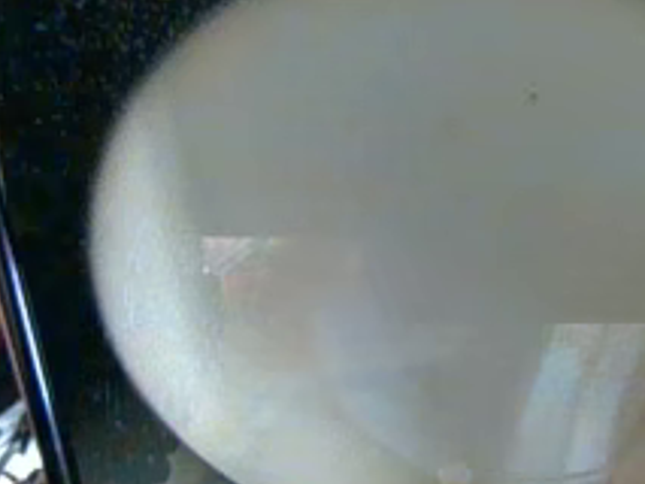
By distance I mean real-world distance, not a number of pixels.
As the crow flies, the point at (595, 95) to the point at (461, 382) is 2.7 centimetres.
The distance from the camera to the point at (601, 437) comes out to 8.3 centimetres.
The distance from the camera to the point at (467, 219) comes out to 7.4 centimetres.
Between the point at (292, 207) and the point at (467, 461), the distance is 2.8 centimetres.
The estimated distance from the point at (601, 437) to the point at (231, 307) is 3.3 centimetres.
